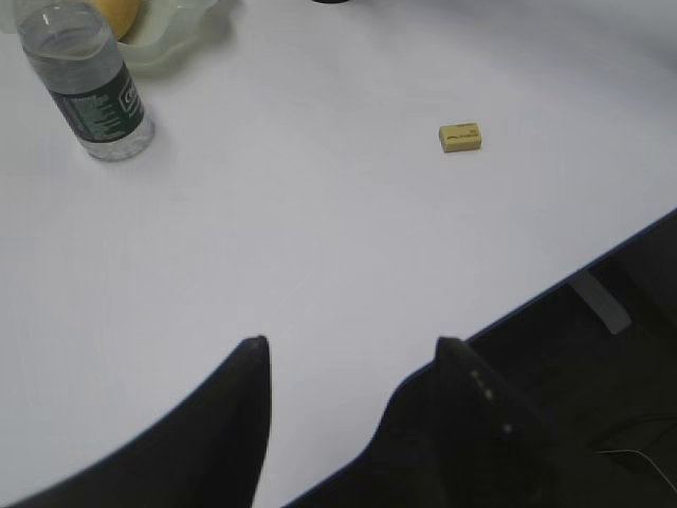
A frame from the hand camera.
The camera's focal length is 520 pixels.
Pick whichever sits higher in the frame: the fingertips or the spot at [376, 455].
The fingertips.
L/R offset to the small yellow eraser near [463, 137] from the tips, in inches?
Right 4.0 in.
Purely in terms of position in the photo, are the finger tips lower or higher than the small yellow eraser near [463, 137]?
Lower.
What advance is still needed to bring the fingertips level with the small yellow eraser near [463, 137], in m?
0.342 m.
